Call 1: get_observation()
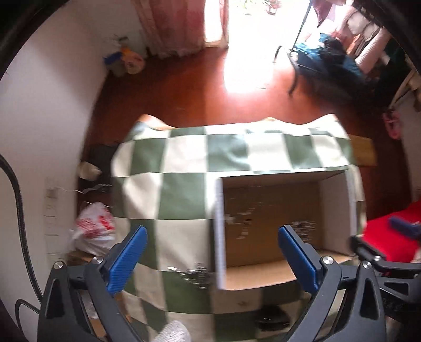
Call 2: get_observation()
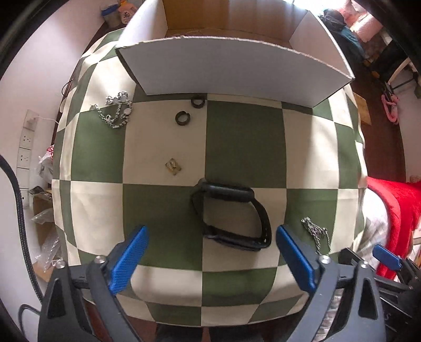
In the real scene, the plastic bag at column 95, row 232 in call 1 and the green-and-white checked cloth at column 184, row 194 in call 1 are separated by 56 cm, point to point.
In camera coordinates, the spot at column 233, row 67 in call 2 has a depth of 10 cm.
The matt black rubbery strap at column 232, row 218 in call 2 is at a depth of 14 cm.
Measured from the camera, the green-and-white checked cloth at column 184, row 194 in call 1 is 24 cm away.
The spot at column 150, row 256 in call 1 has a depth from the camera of 22 cm.
